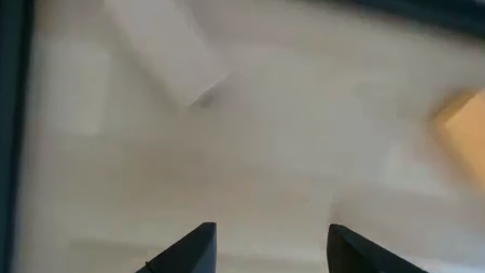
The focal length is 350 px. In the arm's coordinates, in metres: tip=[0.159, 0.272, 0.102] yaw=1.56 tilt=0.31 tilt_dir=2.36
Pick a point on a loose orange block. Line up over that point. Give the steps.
Loose orange block: pixel (479, 139)
Spot straight below the gripper: (214, 187)
Error right in the image ≈ 0.174 m
Error up in the image ≈ 0.028 m
Image right, in the arm's axes = (cos(yaw), sin(yaw)) = (cos(1.56), sin(1.56)) = (0.011, 1.000)
Image up, in the arm's axes = (-sin(yaw), cos(yaw)) = (-1.000, 0.011)
Move = error right × image right + error up × image up = 0.174 × (0.011, 1.000) + 0.028 × (-1.000, 0.011) = (-0.026, 0.174) m
Goal = tip + move = (0.159, 0.272) + (-0.026, 0.174) = (0.133, 0.446) m
Distance to move = √((-0.026)² + 0.174²) = 0.176 m
Lined up to begin with (within 0.02 m)? 0.176 ≥ 0.02, so no
